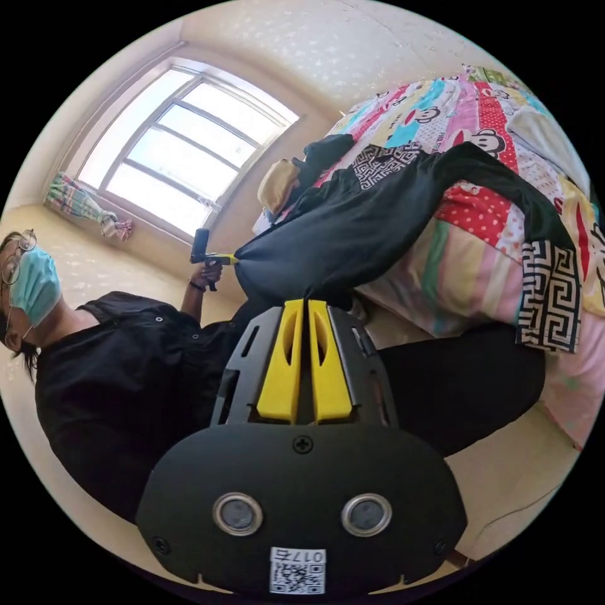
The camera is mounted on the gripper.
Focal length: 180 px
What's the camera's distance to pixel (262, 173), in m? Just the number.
1.35
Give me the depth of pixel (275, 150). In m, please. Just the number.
1.29
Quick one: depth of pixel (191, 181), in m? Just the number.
1.24
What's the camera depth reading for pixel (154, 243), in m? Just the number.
1.22
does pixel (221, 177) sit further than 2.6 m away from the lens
No.
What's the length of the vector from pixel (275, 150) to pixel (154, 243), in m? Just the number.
1.44
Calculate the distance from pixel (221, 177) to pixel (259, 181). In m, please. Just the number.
0.40
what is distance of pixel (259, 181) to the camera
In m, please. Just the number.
1.38
